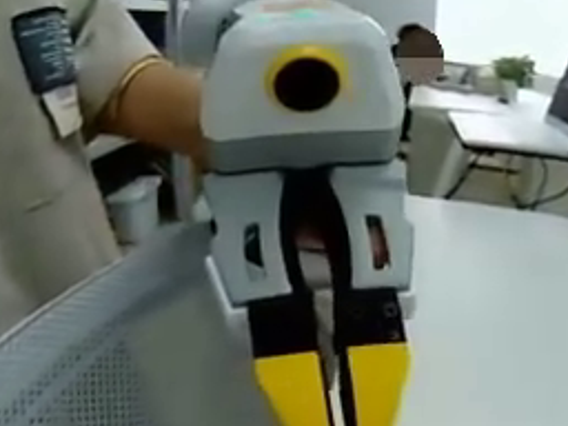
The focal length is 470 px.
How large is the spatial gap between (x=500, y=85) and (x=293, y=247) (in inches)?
123.90

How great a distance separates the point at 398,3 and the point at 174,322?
4744mm

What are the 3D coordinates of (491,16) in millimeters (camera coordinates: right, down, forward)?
(1885, -2031, 3997)

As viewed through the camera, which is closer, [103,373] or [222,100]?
[222,100]

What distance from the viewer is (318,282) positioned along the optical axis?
178mm

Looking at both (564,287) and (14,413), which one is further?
(564,287)

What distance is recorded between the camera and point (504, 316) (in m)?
0.420

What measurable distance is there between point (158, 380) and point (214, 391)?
0.137ft

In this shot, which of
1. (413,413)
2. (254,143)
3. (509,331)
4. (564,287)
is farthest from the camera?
(564,287)

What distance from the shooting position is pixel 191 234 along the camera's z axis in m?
0.271

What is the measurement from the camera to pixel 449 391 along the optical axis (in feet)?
1.063

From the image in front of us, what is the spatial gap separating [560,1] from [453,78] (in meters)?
1.875

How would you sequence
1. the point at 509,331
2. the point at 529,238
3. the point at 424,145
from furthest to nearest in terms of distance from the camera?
1. the point at 424,145
2. the point at 529,238
3. the point at 509,331

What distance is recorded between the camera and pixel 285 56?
14.9 centimetres

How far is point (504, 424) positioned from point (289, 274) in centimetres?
23.6

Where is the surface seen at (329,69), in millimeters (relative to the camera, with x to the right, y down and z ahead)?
(14, -49, 153)

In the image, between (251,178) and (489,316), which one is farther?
(489,316)

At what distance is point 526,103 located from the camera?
2.676 meters

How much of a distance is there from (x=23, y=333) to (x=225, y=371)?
0.131 meters

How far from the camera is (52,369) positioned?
0.183 meters

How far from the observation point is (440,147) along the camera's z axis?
2.560m

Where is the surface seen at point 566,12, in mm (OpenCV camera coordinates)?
(2552, -2132, 3662)

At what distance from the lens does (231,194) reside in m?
0.183
